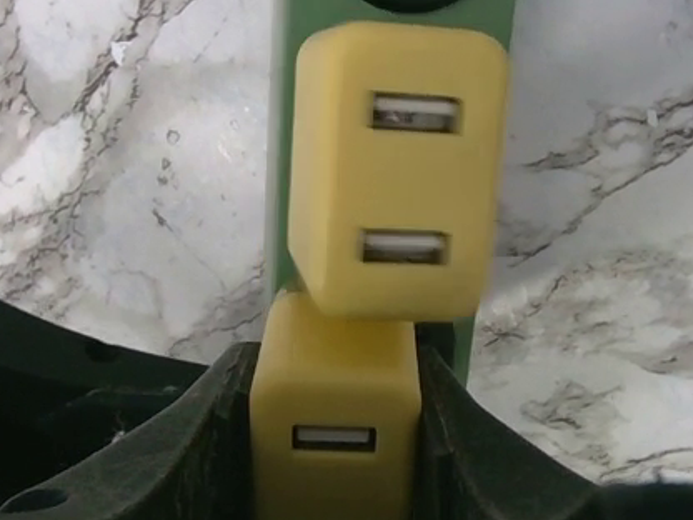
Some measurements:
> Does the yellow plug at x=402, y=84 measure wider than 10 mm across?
Yep.
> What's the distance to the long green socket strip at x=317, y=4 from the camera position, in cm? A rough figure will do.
~13 cm.
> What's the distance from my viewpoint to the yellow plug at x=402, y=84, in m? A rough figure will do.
~0.11 m.
